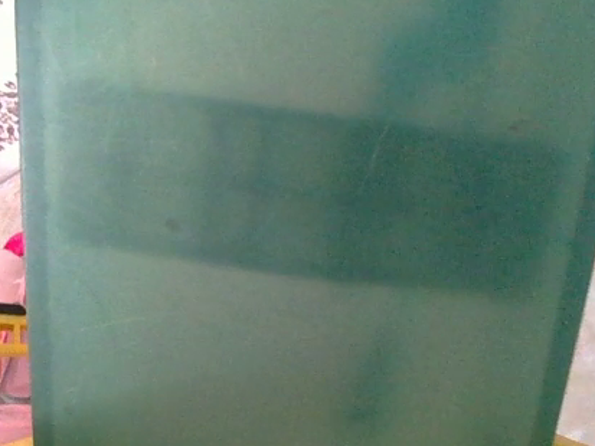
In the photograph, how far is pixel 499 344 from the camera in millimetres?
61

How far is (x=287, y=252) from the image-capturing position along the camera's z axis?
60 millimetres

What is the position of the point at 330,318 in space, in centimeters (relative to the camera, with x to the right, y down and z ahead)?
(0.3, 1.0, 6.1)

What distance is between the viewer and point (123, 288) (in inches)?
2.39

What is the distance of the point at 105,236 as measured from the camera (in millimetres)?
60

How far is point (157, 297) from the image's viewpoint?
0.199 ft

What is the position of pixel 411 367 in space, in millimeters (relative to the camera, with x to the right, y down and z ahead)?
(12, 16, 62)

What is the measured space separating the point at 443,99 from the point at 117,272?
0.125ft

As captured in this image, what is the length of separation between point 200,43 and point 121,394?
4.0 centimetres

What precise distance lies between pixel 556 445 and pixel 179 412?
0.168 ft

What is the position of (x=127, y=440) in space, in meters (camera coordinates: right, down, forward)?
(-0.020, 0.026, 0.064)

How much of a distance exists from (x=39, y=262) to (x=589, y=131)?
5.9cm

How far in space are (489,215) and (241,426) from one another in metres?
0.036

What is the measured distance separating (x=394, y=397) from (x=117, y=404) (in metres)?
0.032

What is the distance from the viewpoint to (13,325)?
0.290 metres

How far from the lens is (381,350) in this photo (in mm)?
62

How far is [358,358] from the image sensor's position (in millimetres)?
62

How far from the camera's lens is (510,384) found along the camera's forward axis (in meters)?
0.062
